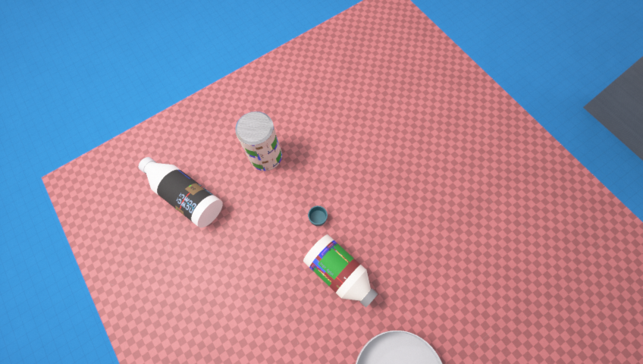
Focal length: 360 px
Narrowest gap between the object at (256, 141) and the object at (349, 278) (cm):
17.7 cm
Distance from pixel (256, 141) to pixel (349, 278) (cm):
27.3 cm
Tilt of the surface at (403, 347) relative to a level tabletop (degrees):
0°
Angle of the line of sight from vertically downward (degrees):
21°
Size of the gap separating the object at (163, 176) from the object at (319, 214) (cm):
16.2 cm
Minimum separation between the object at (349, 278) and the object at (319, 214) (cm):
2.7 cm
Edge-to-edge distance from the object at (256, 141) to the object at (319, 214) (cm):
11.6 cm
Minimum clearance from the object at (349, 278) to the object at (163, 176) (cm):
19.0 cm
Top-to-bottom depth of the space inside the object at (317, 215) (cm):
1.8 cm
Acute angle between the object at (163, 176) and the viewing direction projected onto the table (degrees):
49°
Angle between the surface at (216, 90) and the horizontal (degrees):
0°
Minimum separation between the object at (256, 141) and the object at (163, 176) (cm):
9.2 cm
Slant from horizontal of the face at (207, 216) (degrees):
90°
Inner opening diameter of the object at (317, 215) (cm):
3.2 cm
